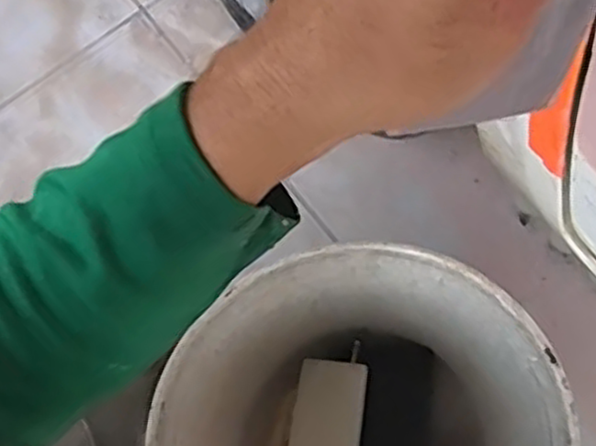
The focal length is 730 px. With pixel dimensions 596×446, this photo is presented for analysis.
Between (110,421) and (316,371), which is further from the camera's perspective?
(316,371)

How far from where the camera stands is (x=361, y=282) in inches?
24.13

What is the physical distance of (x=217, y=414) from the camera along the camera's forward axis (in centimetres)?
65.4

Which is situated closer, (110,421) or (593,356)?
(110,421)

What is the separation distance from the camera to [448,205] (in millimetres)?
901

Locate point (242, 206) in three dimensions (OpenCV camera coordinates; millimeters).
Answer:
(-19, -5, 266)

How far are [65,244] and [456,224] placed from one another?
2.241 feet

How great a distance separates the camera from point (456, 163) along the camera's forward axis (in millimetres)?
913

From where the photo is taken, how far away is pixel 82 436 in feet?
1.80

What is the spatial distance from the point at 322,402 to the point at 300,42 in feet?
1.80

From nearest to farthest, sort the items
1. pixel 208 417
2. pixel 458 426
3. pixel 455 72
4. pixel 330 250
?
pixel 455 72 < pixel 330 250 < pixel 208 417 < pixel 458 426

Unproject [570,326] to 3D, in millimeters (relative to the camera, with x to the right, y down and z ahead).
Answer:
(328, 123, 843)

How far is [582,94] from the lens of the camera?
399 millimetres

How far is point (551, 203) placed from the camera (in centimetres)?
55.5

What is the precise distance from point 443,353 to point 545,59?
1.535 feet

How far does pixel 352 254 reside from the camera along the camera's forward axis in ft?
1.81

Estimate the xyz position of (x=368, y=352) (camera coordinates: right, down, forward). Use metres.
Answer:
(0.076, 0.140, 0.771)

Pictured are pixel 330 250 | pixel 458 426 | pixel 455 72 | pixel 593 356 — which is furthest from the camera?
pixel 593 356

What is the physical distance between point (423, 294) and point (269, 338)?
6.70 inches

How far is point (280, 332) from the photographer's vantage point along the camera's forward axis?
708 mm

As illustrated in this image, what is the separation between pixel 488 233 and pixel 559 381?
408mm

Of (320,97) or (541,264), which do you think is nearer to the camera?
(320,97)

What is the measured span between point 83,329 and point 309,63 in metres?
0.13
